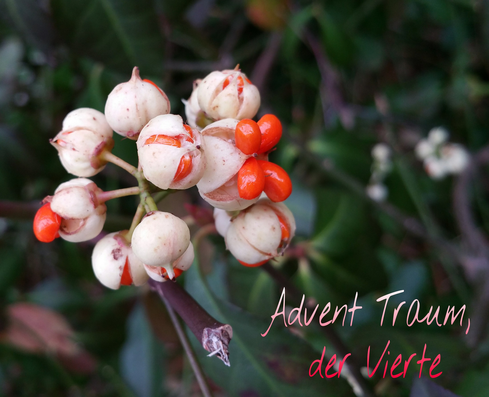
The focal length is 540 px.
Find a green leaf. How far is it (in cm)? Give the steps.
Location: (257, 352)
Endpoints: (185, 287), (348, 394)
Size in the image = √((348 - 185)² + (394 - 287)²) = 195 px
Real size ≈ 2.6 cm
Distance = focal length × real size / size in the image = 540 × 2.6 / 195 = 7.2 cm
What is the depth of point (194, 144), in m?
0.053
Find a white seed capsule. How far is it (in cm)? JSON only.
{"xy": [222, 167], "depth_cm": 5.6}
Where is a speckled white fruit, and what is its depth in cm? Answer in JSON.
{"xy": [168, 154], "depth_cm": 5.2}
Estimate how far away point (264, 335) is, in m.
0.072
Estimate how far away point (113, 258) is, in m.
0.059
